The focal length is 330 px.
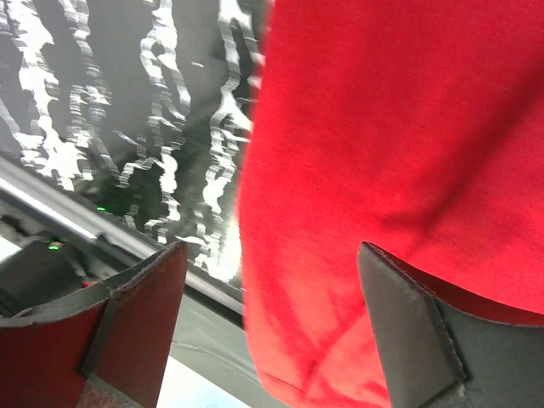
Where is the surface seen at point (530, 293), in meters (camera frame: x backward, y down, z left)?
(-0.150, 0.039, -0.117)

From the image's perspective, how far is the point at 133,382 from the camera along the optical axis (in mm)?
95

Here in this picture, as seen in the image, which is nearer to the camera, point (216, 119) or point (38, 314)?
point (38, 314)

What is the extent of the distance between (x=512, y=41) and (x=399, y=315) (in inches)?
3.77

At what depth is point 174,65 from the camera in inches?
6.68

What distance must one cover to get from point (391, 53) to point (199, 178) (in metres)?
0.127

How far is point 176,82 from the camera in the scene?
0.572 feet

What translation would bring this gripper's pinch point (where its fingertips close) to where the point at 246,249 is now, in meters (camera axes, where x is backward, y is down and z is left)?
(-0.057, 0.006, 0.016)

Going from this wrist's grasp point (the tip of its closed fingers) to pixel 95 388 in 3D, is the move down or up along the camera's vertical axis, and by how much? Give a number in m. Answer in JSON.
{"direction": "down", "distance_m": 0.022}

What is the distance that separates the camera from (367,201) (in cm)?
16.4

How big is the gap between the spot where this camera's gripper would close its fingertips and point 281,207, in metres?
0.039

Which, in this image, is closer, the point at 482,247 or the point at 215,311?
the point at 482,247

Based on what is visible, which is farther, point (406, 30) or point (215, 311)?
point (215, 311)

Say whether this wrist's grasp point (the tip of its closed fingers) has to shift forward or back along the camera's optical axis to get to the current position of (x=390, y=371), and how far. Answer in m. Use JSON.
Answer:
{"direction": "back", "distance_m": 0.037}

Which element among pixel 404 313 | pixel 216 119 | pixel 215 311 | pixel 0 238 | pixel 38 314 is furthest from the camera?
pixel 0 238

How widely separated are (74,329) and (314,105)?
0.120 metres

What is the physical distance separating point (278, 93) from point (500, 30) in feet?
0.272

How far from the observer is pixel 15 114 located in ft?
0.797

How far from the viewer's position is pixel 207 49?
0.519ft

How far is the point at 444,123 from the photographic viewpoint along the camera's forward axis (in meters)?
0.130

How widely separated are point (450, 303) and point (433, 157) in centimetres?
7.8

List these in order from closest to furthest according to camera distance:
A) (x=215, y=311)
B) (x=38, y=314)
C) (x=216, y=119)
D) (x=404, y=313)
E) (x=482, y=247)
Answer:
(x=38, y=314) → (x=404, y=313) → (x=482, y=247) → (x=216, y=119) → (x=215, y=311)

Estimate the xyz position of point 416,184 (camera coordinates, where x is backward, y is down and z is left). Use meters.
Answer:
(-0.150, -0.010, -0.064)

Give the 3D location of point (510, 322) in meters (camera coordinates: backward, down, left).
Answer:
(-0.064, 0.022, -0.046)

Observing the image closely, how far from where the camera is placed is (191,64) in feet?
0.542

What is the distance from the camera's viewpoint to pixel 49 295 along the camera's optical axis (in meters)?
0.273

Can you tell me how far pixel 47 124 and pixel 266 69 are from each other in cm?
18.3
